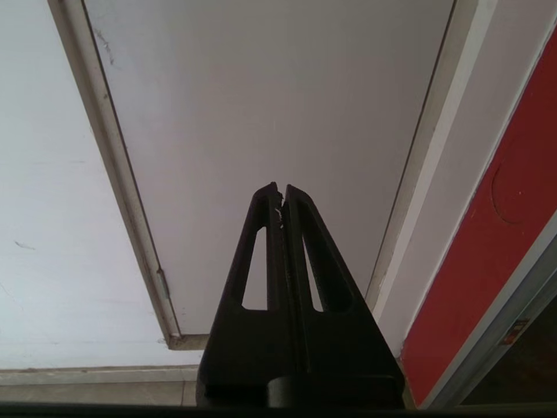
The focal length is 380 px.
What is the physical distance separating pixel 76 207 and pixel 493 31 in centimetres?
72.5

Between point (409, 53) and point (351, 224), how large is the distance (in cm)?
35.2

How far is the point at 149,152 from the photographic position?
650 mm

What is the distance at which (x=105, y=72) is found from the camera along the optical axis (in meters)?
0.551

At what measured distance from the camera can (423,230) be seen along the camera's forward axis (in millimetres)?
786

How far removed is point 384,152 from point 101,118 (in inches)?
19.29

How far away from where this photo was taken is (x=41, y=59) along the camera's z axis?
503 mm

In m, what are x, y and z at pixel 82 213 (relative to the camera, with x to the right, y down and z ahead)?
(-0.375, 0.009, 0.694)

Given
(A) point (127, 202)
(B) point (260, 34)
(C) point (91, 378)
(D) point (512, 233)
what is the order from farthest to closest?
(C) point (91, 378) > (A) point (127, 202) > (D) point (512, 233) > (B) point (260, 34)

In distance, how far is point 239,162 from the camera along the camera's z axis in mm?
682

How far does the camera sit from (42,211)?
682mm

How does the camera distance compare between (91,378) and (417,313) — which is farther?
(91,378)

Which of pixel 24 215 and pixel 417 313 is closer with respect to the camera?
pixel 24 215

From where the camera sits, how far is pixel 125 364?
109.7 centimetres

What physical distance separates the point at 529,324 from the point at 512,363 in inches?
6.66

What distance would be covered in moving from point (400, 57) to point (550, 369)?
0.740 metres

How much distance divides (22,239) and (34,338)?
0.410m

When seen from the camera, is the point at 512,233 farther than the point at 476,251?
No

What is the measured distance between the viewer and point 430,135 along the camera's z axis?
0.677m

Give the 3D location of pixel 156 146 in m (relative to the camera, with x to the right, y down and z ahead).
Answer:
(-0.213, -0.110, 0.643)

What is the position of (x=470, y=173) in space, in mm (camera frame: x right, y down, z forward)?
(337, -62, 696)

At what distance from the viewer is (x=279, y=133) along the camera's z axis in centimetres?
64.9

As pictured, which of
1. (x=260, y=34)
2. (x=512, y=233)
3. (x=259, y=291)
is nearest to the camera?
(x=260, y=34)
